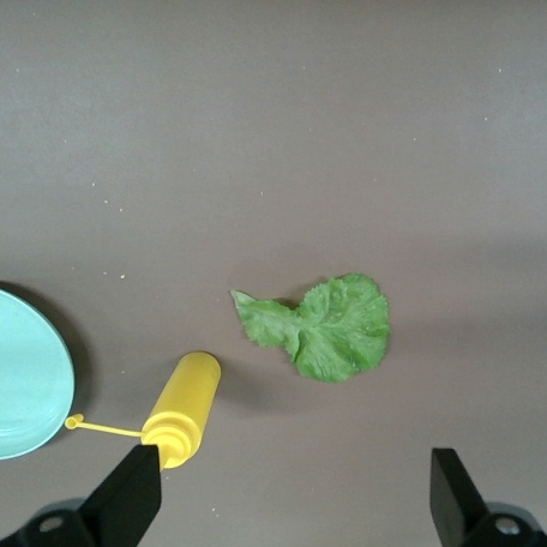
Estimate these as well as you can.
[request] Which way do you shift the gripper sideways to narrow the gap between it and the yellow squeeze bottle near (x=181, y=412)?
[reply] Left.
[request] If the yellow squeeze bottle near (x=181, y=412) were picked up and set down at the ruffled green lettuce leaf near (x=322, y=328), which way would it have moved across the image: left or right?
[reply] Right.
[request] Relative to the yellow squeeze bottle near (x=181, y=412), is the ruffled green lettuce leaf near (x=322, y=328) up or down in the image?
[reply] Up.
